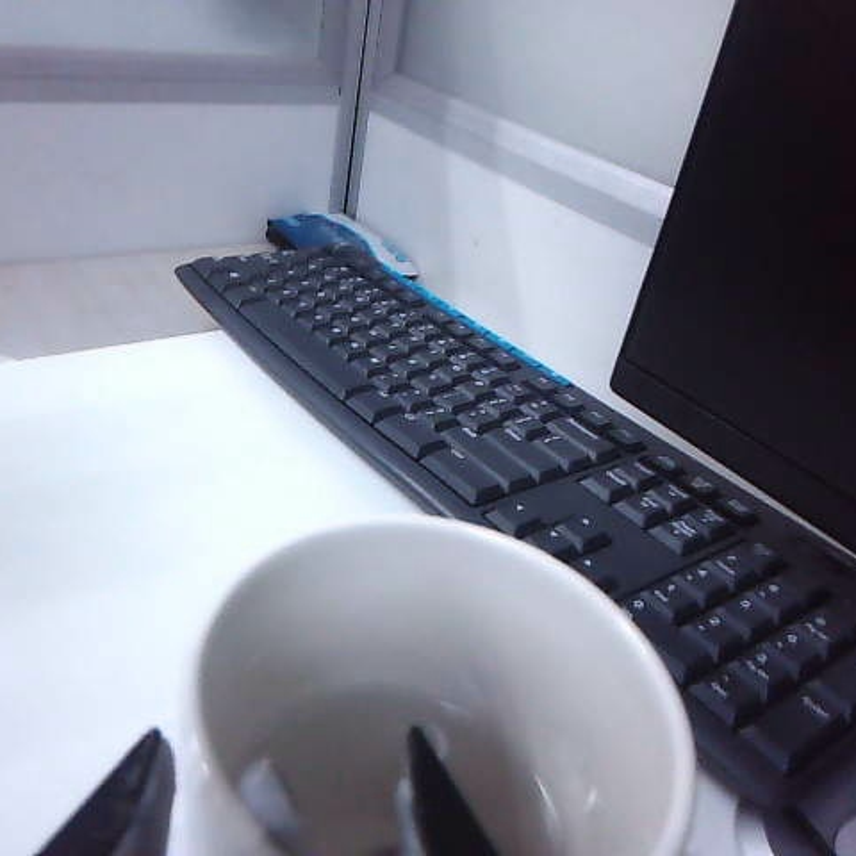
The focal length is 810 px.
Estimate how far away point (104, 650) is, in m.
0.285
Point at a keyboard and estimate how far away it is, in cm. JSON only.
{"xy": [792, 650], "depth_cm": 28.4}
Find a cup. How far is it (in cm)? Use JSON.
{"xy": [377, 628], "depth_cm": 17.1}
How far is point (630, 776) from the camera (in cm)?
14.1
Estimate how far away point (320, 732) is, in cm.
17.0
